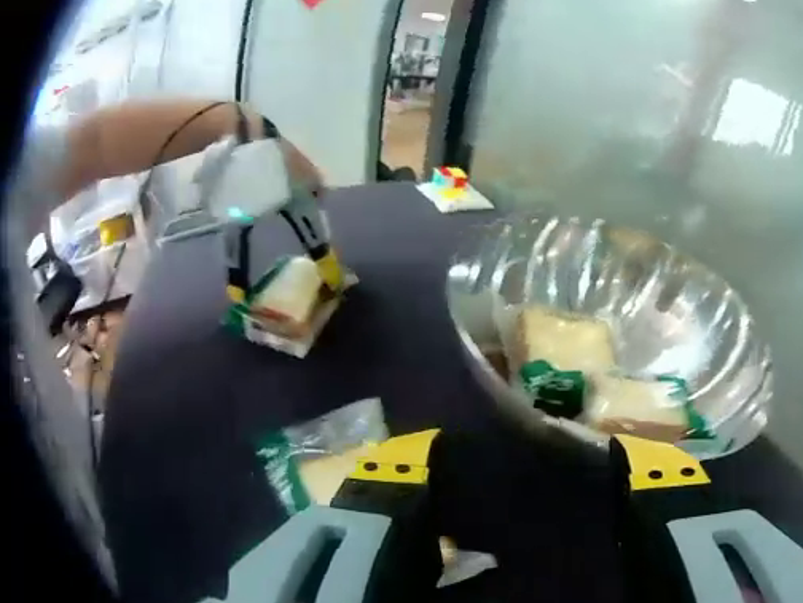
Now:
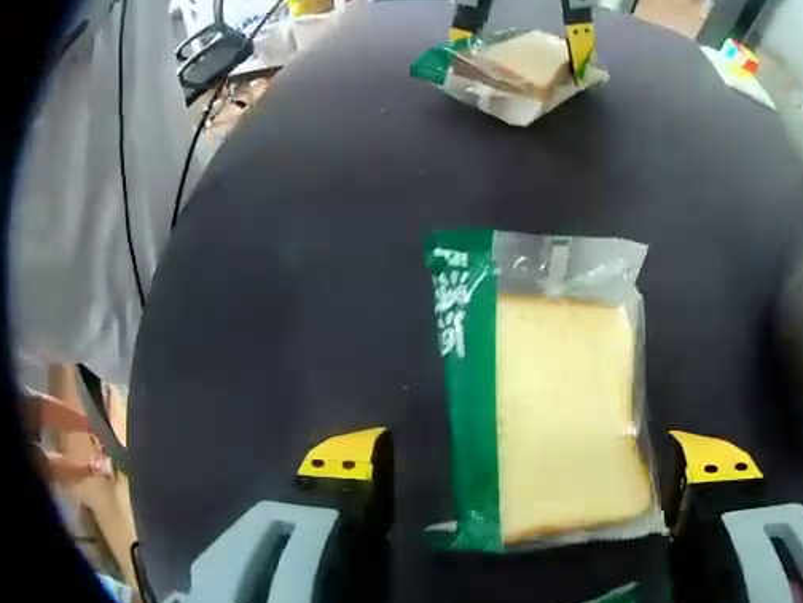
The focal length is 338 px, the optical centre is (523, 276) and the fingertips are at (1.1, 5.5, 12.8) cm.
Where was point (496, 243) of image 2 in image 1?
[289, 434]
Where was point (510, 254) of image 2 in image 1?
[300, 437]
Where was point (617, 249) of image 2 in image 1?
[361, 408]
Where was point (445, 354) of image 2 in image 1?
[284, 505]
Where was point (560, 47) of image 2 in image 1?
[313, 273]
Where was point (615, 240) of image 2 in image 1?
[361, 401]
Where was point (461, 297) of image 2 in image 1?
[282, 472]
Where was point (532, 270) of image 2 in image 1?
[315, 441]
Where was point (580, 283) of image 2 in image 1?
[347, 436]
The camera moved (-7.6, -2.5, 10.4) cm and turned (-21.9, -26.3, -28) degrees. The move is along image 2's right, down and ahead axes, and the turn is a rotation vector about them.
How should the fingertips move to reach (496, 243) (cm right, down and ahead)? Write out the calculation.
Match in image 1: (289, 434)
Lens distortion: too large to triangulate
Depth ≈ 16.4 cm
Right of the camera = (x − centre x) × depth / focal length = (496 − 523) × 16.4 / 338 = -1.3 cm
Down from the camera = (y − centre y) × depth / focal length = (243 − 276) × 16.4 / 338 = -1.6 cm
From the fingertips = (right, down, depth) − fingertips = (-1.3, -1.6, 16.4) − (1.1, 5.5, 12.8) = (-2.4, -7.1, 3.6) cm
If I closed now, would that point be between the fingertips? no
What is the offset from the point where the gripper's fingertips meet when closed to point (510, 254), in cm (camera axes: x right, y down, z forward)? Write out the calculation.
Match in image 1: (300, 437)
Lens distortion: too large to triangulate
Depth ≈ 16.4 cm
Right of the camera = (x − centre x) × depth / focal length = (510 − 523) × 16.4 / 338 = -0.6 cm
Down from the camera = (y − centre y) × depth / focal length = (254 − 276) × 16.4 / 338 = -1.1 cm
From the fingertips = (right, down, depth) − fingertips = (-0.6, -1.1, 16.4) − (1.1, 5.5, 12.8) = (-1.7, -6.6, 3.6) cm
If I closed now, would that point be between the fingertips? no
